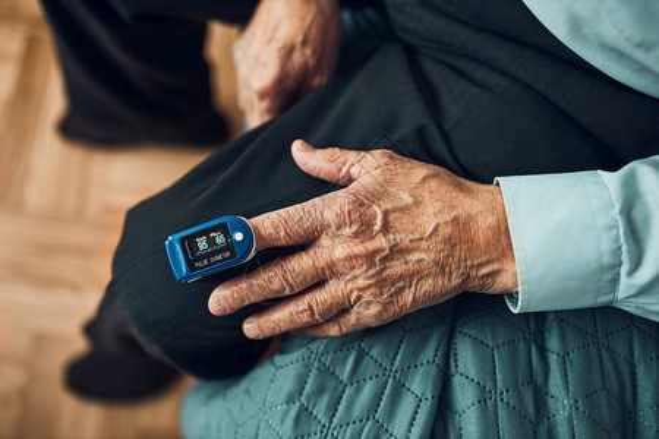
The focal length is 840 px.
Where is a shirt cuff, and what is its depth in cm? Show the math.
Location: (563, 240)
Endpoints: (551, 174), (573, 308)
Apparent size = sqrt((573 - 551)^2 + (308 - 174)^2) = 136 px
Real size ≈ 8.8 cm
Distance from the camera = focal length * real size / apparent size = 840 * 8.8 / 136 = 54.4 cm
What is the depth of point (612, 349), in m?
0.564
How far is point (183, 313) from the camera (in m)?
0.576
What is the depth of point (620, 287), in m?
0.543
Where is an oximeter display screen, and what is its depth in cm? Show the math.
Location: (208, 246)
Endpoints: (186, 256), (230, 237)
Apparent size = sqrt((230 - 186)^2 + (256 - 237)^2) = 48 px
Real size ≈ 3.1 cm
Distance from the camera = focal length * real size / apparent size = 840 * 3.1 / 48 = 54.2 cm
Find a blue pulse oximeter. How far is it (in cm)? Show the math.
Location: (210, 248)
Endpoints: (170, 262), (252, 233)
Apparent size = sqrt((252 - 170)^2 + (262 - 233)^2) = 87 px
Real size ≈ 5.6 cm
Distance from the camera = focal length * real size / apparent size = 840 * 5.6 / 87 = 54.1 cm
